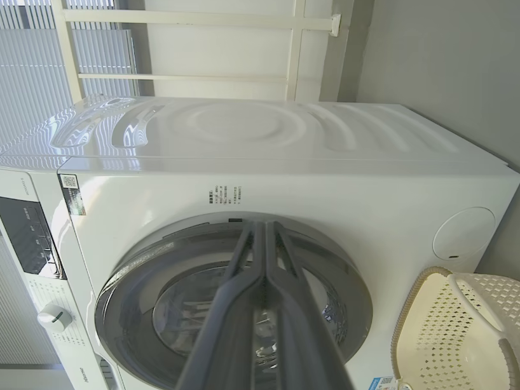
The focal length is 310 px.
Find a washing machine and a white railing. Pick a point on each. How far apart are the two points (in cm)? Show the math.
Washing machine: pixel (126, 189), depth ≈ 41.8 cm
White railing: pixel (294, 22), depth ≈ 106.1 cm
Gap across the image ≈ 63.2 cm
Depth gap = 106.1 - 41.8 = 64.3 cm
Distance = √(gap across the image² + depth gap²) = √(63.2² + 64.3²) = 90.2 cm
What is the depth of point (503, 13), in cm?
50.2
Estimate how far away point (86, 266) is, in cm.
47.9
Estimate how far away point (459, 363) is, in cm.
56.7
